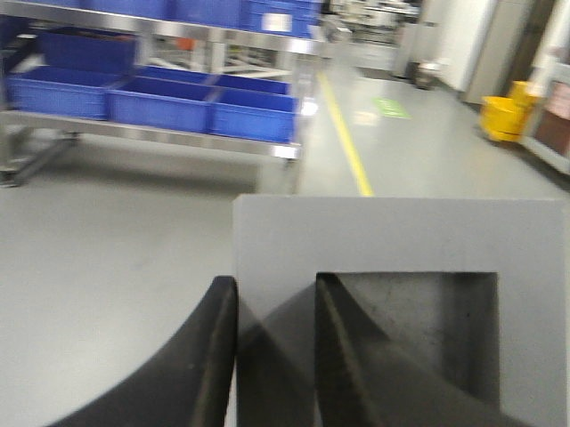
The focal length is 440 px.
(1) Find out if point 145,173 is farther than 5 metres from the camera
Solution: no
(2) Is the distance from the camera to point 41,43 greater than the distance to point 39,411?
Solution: yes
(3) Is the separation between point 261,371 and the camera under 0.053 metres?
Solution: no
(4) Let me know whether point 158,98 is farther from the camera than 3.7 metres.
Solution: no
